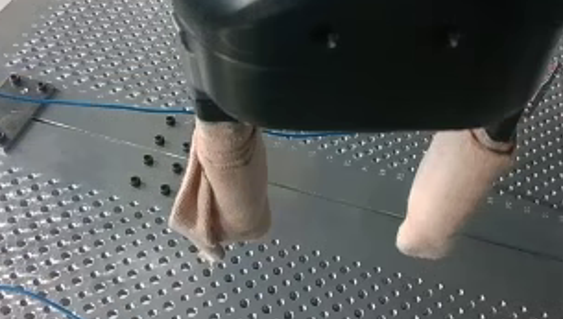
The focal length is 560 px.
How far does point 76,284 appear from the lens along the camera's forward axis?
48.0 centimetres

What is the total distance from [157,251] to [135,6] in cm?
37.5

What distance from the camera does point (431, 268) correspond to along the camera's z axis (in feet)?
1.730

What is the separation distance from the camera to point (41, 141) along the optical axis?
1.901 ft

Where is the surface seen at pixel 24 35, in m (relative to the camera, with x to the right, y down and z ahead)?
(-0.299, -0.144, 0.682)

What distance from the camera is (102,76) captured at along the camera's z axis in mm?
654

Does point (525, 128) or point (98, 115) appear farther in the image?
point (525, 128)

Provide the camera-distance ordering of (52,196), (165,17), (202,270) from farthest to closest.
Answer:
(165,17) → (52,196) → (202,270)

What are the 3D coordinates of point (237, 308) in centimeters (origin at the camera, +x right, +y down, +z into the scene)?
(-3.8, 12.8, 47.9)

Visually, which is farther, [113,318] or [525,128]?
[525,128]

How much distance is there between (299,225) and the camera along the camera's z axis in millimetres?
544

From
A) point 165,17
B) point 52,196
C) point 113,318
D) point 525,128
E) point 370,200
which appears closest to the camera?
point 113,318

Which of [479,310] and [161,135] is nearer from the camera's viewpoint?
[479,310]

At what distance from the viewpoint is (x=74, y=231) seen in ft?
1.686

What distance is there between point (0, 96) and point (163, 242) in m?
0.249

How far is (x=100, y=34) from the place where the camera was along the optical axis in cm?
70.3

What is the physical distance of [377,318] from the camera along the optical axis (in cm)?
48.8

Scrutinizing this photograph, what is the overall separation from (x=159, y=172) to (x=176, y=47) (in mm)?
202

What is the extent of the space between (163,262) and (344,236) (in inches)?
6.74

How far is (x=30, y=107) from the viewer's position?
0.603 m

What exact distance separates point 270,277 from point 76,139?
0.250 m

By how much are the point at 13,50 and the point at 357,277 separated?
46.6 cm

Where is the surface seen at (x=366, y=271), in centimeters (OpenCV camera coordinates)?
(7.9, 10.5, 51.8)
